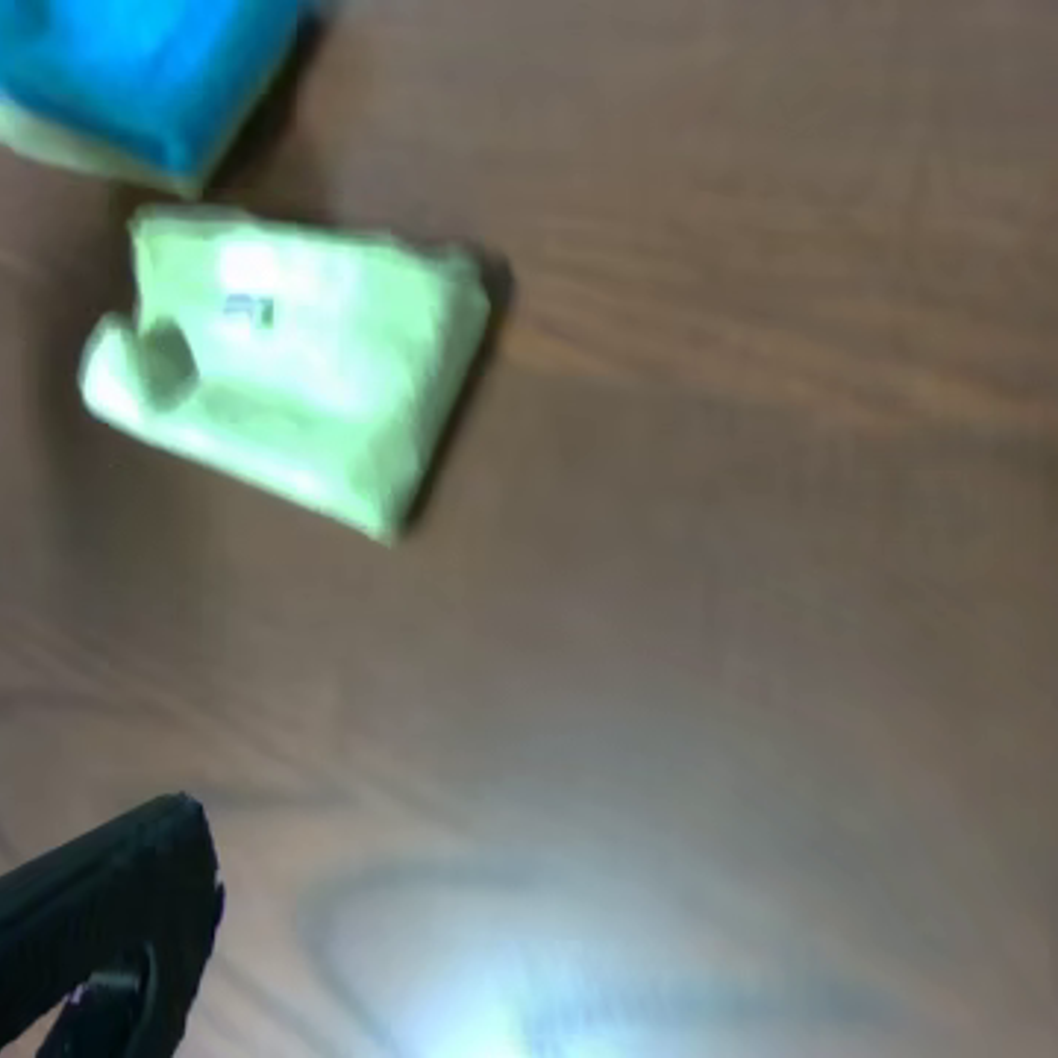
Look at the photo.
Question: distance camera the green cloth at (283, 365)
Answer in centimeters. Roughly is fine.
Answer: 38cm

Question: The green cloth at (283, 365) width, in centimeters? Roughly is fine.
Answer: 10cm

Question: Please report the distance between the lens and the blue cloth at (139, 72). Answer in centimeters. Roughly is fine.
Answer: 44cm

